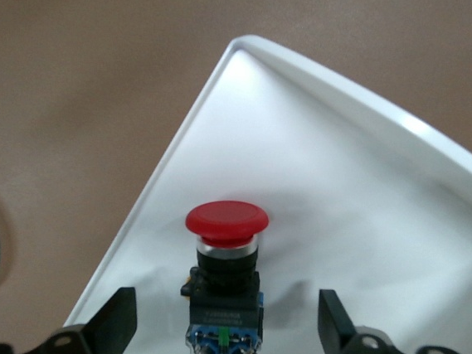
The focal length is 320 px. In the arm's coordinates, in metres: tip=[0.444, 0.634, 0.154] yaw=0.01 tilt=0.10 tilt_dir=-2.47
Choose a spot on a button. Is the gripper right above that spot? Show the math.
Button: at (226, 272)
Where the gripper would land: (230, 298)
Gap right in the picture ≈ 0.000 m
Gap up in the picture ≈ 0.020 m
Picture right, in the arm's axes = (cos(yaw), sin(yaw)) = (cos(0.01), sin(0.01)) = (1.000, 0.010)
Picture up, in the arm's axes = (-sin(yaw), cos(yaw)) = (-0.010, 1.000)
Move = gap right × picture right + gap up × picture up = 0.000 × (1.000, 0.010) + 0.020 × (-0.010, 1.000) = (0.000, 0.020) m
Goal = tip + move = (0.444, 0.634) + (0.000, 0.020) = (0.444, 0.654) m
Distance to move = √(0.000² + 0.020²) = 0.02000 m
Lined up (within 0.02 m)? 0.02000 ≥ 0.02, so no
